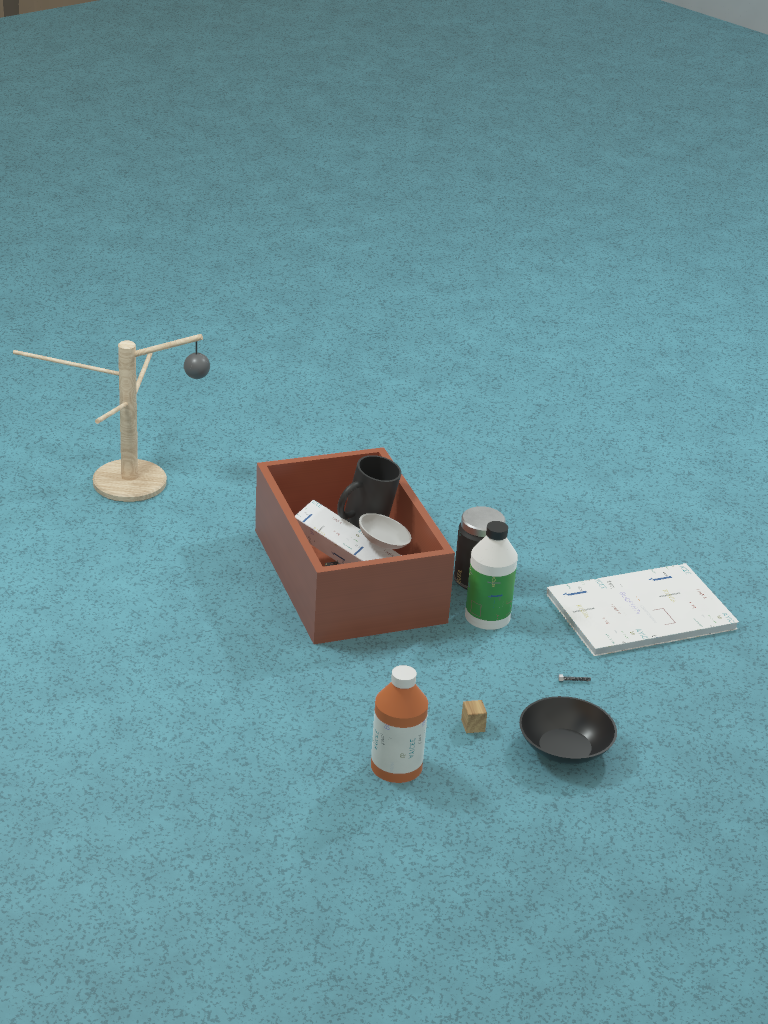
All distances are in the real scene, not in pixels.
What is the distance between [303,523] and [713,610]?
0.605 meters

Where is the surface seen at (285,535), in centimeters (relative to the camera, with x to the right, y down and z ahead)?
(-14.0, 3.3, 250.1)

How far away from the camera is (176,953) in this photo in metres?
1.933

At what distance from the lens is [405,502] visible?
2567 millimetres

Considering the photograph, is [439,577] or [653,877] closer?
[653,877]

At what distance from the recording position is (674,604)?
254.3 centimetres

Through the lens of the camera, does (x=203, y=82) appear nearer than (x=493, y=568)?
No

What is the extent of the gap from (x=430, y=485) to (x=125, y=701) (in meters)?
0.719

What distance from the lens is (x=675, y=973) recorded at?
6.401 ft

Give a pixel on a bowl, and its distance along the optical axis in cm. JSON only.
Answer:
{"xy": [384, 531], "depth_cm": 252.8}

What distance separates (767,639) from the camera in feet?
8.222

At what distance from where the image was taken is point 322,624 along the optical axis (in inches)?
95.21

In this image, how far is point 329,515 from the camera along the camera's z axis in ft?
8.324

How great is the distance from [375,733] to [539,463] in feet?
2.759

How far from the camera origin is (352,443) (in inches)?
114.69

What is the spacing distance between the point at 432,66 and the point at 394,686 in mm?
2853

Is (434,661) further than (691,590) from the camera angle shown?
No

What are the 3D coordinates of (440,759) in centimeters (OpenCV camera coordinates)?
(7.2, 31.6, 223.9)
